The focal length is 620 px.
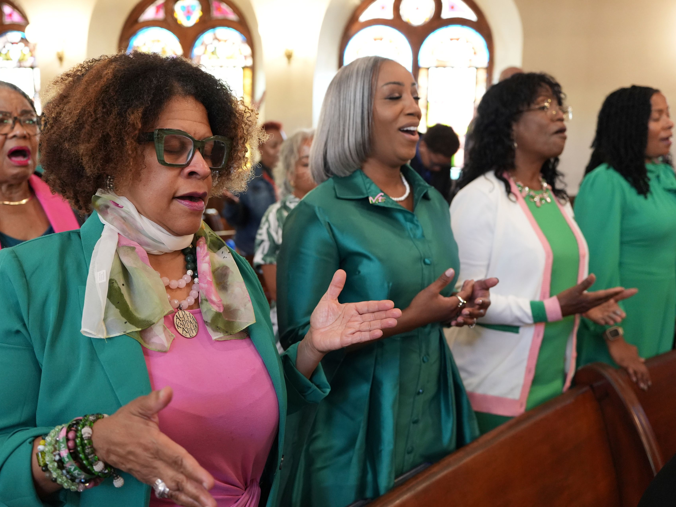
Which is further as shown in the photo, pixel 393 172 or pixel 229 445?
pixel 393 172

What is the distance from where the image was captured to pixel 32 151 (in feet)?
6.67

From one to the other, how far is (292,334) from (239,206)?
263 centimetres

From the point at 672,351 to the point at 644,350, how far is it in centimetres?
45

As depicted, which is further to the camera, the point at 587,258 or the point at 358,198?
the point at 587,258

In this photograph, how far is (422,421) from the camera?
1777 mm

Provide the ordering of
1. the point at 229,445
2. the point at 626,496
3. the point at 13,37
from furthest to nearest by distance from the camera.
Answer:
the point at 13,37 → the point at 626,496 → the point at 229,445

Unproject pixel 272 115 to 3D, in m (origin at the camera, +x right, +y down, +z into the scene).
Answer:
(-0.95, -1.99, 8.91)

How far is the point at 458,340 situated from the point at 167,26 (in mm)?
8913

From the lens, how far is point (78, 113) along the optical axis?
1153 mm

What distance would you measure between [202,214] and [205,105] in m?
0.24

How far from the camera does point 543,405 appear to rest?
1661 mm

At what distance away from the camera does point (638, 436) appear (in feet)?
5.44

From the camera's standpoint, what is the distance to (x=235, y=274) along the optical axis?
1349mm

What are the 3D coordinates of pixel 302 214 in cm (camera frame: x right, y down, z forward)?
(-10, -11, 171)

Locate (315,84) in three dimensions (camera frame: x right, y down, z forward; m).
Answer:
(-0.33, -2.42, 8.88)

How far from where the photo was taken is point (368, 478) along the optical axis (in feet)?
5.44

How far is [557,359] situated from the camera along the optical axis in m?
2.16

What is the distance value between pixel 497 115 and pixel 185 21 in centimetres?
854

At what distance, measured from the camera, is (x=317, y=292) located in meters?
1.63

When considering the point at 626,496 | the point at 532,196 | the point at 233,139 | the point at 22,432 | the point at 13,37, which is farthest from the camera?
the point at 13,37

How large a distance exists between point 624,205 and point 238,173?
5.68ft

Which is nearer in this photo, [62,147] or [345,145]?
[62,147]
